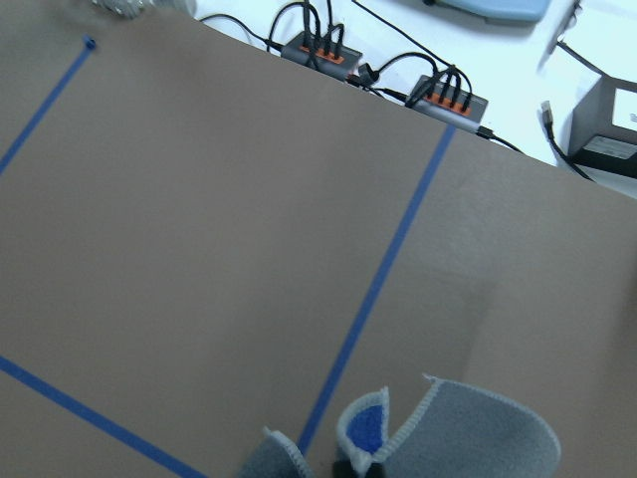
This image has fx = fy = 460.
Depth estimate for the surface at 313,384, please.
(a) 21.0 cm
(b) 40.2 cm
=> b
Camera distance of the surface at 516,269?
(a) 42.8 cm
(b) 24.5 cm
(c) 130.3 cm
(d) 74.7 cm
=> a
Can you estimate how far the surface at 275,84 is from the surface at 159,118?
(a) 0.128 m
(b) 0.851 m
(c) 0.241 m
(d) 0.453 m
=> a
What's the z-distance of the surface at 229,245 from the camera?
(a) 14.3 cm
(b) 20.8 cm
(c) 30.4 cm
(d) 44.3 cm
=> d
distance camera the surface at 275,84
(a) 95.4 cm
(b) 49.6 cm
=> b
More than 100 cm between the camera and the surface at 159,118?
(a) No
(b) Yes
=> a
